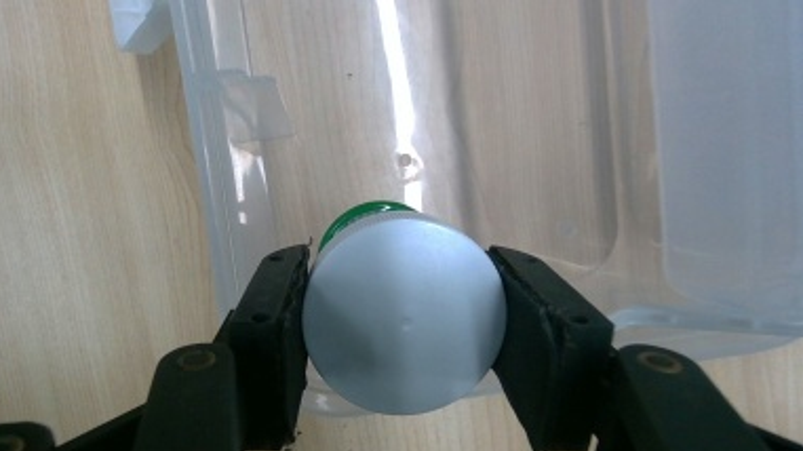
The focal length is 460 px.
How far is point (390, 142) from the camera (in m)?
0.23
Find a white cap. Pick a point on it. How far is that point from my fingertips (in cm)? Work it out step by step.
Where the fingertips would meet: pixel (393, 279), depth ≈ 11.2 cm
White cap: pixel (405, 306), depth ≈ 8.4 cm
Forward = object depth − fingertip depth = 8.4 − 11.2 = -2.8 cm
Right of the fingertips ≈ 0.0 cm
Down from the fingertips ≈ 0.3 cm
Total distance = √(forward² + right² + down²) = √((-2.8)² + 0.0² + 0.3²) = 2.8 cm
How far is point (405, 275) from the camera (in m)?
0.08
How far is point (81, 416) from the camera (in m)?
0.23
